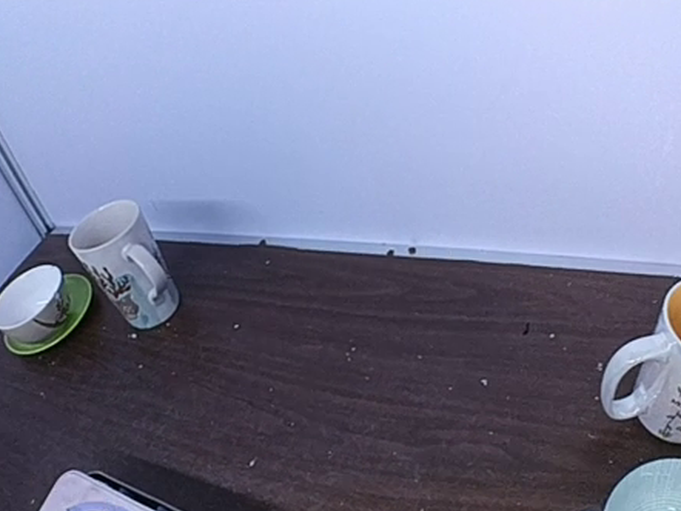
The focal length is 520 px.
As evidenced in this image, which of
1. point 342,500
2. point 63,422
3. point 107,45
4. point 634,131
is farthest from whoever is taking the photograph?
point 107,45

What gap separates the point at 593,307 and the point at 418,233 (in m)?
0.23

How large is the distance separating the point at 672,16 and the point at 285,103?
41.2 cm

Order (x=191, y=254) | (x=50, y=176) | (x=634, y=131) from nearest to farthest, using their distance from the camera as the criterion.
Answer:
(x=634, y=131), (x=191, y=254), (x=50, y=176)

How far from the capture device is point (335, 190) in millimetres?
629

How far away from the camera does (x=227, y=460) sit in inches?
17.76

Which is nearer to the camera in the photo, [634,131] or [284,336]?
[634,131]

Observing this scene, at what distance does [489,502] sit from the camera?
0.37 meters

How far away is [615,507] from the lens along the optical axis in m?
0.29

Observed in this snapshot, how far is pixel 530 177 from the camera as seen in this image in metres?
0.53

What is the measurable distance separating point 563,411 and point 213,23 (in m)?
0.53

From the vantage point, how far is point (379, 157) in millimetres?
577

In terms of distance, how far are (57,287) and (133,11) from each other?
35.6 centimetres

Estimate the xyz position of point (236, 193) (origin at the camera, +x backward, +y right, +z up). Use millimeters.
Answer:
(-686, -138, 83)

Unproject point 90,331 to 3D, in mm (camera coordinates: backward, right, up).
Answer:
(-627, -328, -99)

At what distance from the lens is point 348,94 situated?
53.7cm

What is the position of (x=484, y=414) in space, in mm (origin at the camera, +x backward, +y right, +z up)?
(-436, 128, -140)

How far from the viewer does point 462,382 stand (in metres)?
0.47

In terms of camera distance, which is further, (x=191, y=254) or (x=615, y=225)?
(x=191, y=254)

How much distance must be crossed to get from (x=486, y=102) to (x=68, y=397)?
0.57 m

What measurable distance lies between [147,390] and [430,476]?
0.32 metres

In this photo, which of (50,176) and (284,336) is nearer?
(284,336)

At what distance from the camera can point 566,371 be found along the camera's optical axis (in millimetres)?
449
